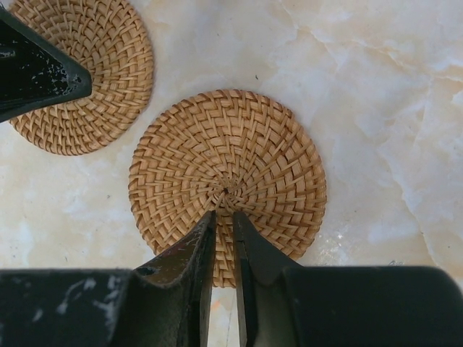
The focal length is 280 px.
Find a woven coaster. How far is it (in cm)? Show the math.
Location: (227, 151)
Edge pixels: (136, 224), (315, 146)
Size in pixels = √((315 - 136)² + (224 - 146)²) = 195 px
True size ≈ 10.4 cm
Depth = focal length · true size / size in pixels = 280 · 10.4 / 195 = 14.9 cm
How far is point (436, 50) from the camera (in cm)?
13.5
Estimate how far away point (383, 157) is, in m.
0.14
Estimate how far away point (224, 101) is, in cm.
14.5
